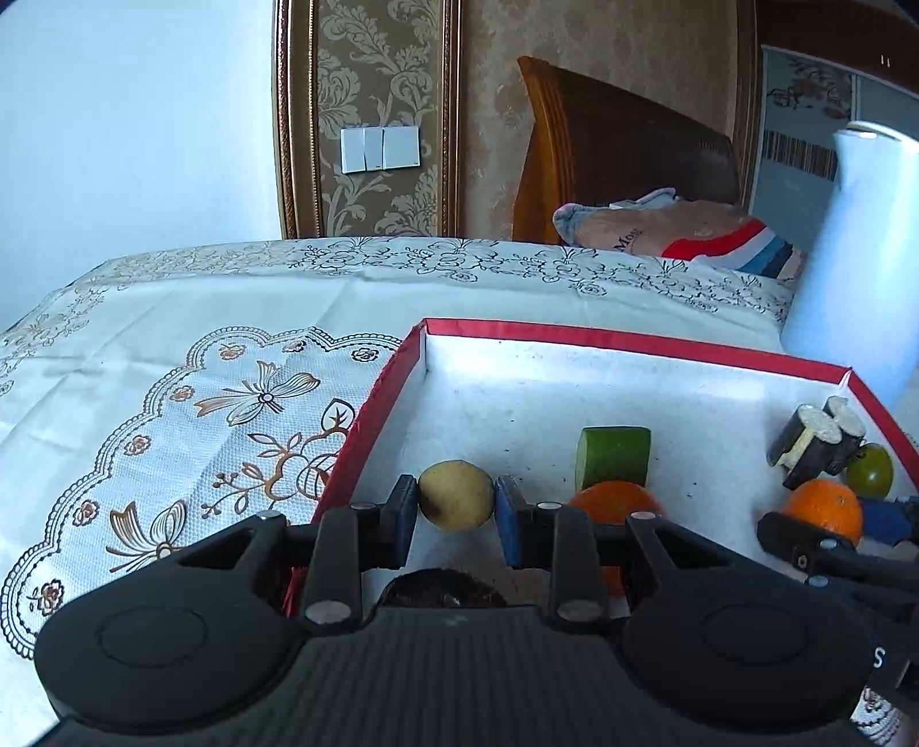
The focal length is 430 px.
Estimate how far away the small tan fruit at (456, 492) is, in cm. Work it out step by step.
Real size ≈ 2.5 cm
Edges: (456, 460), (456, 530)
Size in pixels = 530 - 460 = 70 px
Distance from the camera = focal length * real size / size in pixels = 430 * 2.5 / 70 = 15.4 cm
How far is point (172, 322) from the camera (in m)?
0.319
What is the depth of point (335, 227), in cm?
79.2
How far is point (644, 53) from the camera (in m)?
1.161
